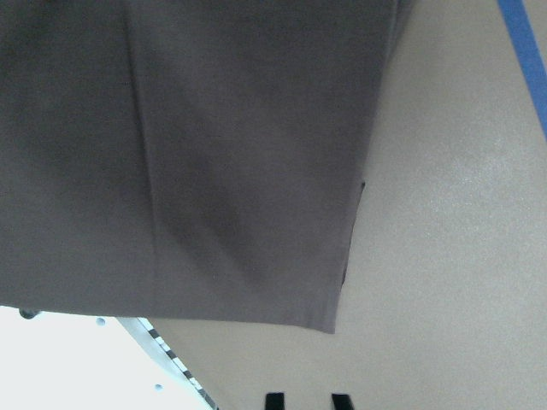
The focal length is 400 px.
Along the camera's viewing axis, point (281, 349) is 11 in out.
Of the two, point (373, 335) and point (303, 61), the farther is point (373, 335).
Between point (344, 124) and point (35, 330), the nearer to the camera turns out to be point (344, 124).
